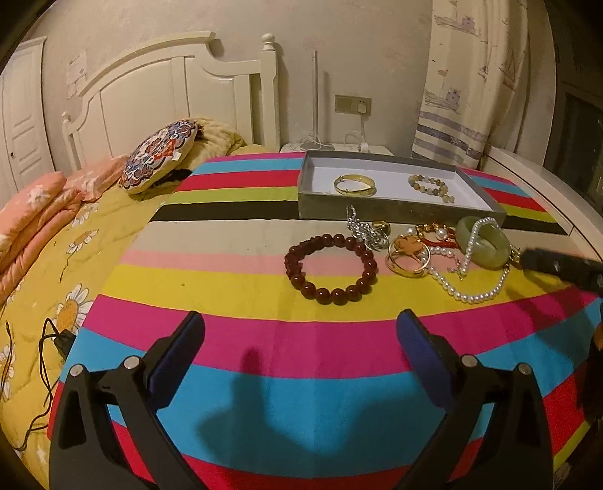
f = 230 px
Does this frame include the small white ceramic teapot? No.
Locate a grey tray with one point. 381,211
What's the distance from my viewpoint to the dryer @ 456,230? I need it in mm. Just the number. Not found.
